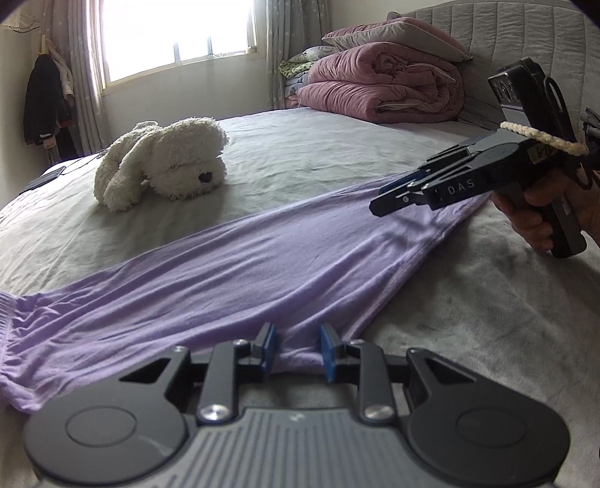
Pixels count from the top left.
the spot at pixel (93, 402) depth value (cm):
5
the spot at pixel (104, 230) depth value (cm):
31
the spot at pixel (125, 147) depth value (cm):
40
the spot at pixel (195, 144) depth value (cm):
34
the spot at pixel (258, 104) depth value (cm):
209
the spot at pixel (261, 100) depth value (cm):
207
